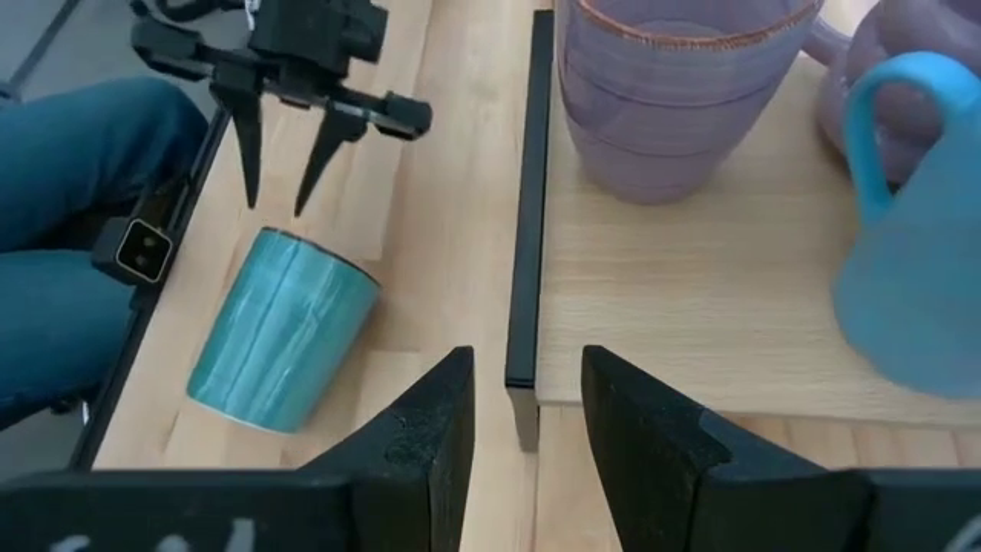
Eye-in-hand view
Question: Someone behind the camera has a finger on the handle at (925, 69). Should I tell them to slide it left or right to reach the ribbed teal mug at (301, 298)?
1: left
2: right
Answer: 1

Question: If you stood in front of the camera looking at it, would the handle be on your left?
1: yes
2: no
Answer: 1

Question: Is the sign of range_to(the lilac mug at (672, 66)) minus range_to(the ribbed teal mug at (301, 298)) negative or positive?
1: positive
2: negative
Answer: 2

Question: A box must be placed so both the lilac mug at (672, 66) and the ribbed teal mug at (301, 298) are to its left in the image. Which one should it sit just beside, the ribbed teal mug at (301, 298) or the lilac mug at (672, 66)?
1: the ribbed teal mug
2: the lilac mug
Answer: 2

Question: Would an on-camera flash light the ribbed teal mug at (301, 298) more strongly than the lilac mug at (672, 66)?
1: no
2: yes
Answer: 1

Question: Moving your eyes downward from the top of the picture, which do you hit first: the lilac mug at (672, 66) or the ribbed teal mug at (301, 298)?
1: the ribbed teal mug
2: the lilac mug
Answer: 2

